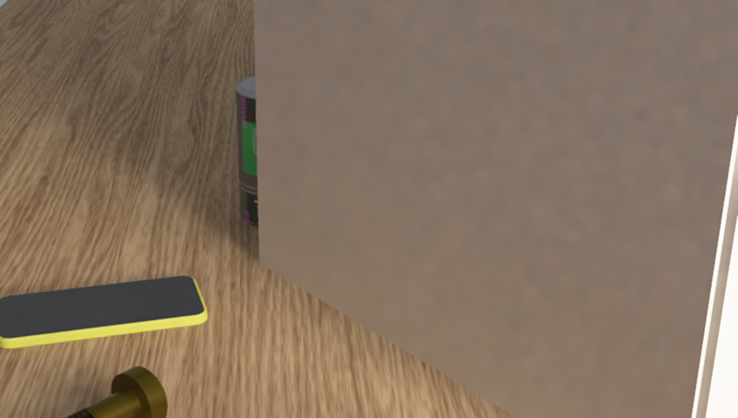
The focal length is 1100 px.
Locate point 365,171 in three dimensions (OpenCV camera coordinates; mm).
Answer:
(-3, -26, 750)

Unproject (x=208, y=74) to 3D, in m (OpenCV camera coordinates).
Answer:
(-0.205, -0.172, 1.406)

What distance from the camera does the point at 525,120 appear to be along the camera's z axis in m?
0.622

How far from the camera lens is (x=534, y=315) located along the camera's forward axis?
653mm

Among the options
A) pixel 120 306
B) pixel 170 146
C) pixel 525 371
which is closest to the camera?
pixel 525 371

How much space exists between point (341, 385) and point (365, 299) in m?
0.085

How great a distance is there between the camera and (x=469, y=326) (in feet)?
2.302

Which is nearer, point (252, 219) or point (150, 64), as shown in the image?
point (252, 219)

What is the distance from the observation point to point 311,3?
75.3 centimetres

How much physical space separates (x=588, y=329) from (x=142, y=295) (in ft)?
1.146

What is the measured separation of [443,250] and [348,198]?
0.320 feet

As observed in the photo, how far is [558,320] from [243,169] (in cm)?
38.5

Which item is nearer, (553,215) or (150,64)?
(553,215)

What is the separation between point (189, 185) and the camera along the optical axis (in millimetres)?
1046

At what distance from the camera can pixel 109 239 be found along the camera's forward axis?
3.041 ft

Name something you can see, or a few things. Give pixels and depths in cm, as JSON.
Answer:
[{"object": "phone", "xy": [100, 311], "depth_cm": 79.0}]

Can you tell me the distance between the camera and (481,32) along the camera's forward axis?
63.3 centimetres

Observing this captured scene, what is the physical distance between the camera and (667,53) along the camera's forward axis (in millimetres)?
538
